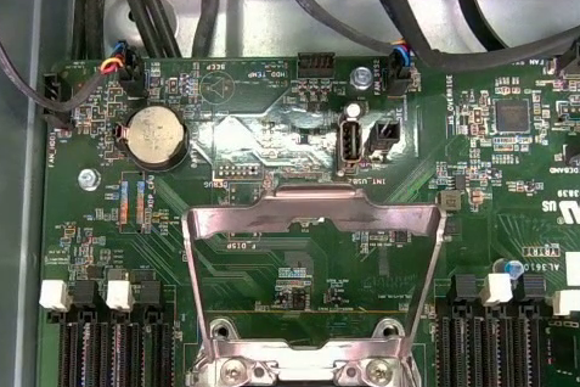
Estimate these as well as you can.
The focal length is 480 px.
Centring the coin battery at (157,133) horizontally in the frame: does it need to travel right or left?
right

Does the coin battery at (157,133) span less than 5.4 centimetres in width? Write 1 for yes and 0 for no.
1

